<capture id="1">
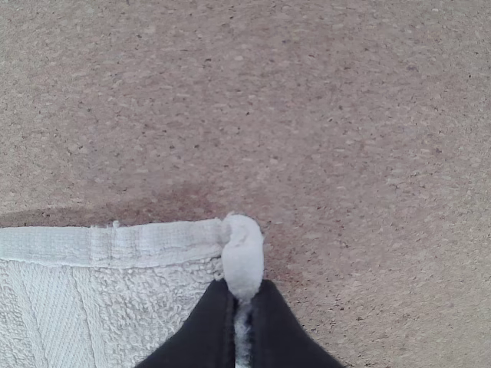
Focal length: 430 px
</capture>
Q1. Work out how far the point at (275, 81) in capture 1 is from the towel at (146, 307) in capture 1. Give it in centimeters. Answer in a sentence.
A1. The real-world distance between the point at (275, 81) in capture 1 and the towel at (146, 307) in capture 1 is approximately 6.5cm.

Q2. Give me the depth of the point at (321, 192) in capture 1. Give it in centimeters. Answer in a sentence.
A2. The camera depth at the point at (321, 192) in capture 1 is 10.2cm.

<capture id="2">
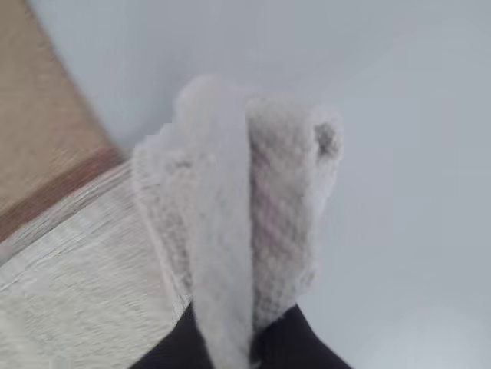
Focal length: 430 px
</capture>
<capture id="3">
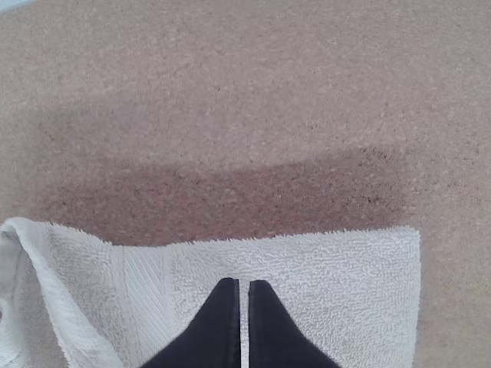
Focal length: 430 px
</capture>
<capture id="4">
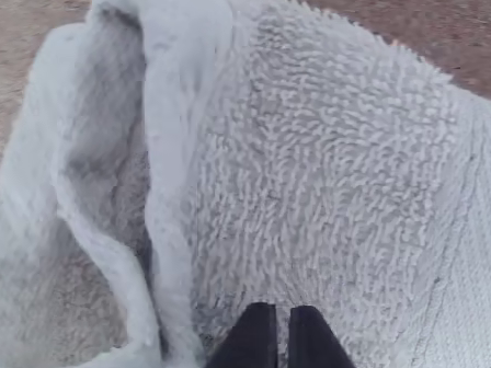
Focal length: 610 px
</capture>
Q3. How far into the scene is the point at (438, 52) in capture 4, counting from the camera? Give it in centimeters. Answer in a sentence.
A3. From the lens, the point at (438, 52) in capture 4 is about 13.3cm away.

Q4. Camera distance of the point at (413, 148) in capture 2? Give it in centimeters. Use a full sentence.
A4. The distance between the camera and the point at (413, 148) in capture 2 comes out to 15.2cm.

